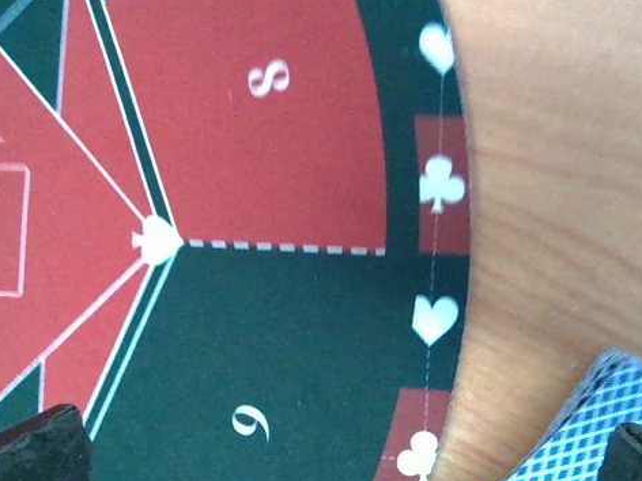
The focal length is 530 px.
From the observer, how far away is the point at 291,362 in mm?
169

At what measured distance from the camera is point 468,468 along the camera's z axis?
0.519 ft

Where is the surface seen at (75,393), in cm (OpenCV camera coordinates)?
(-8.4, 5.3, 18.4)

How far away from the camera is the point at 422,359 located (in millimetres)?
161

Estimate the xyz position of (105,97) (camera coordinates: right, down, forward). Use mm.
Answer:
(-74, -49, 187)

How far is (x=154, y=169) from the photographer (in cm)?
18.2

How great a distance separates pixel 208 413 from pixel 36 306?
0.073m

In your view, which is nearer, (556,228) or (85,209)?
(556,228)

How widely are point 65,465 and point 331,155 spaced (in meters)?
0.113

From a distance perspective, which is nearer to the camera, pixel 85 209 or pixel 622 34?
pixel 622 34

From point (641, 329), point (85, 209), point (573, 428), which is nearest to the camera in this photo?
point (573, 428)

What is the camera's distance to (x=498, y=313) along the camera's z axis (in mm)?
159

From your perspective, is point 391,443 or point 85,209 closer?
point 391,443

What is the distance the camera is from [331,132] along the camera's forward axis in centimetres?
17.0

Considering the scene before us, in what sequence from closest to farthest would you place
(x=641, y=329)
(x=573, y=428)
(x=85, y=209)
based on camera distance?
(x=573, y=428) < (x=641, y=329) < (x=85, y=209)

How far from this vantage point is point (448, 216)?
161 mm

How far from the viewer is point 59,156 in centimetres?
18.9

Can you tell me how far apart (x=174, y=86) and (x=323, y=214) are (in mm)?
67

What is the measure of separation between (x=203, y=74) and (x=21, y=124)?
70 mm

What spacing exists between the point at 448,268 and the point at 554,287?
3.2cm

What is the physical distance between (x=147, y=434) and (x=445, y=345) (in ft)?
0.337

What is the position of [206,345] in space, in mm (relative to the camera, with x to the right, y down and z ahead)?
(-37, 35, 175)

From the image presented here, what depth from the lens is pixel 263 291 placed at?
0.172m
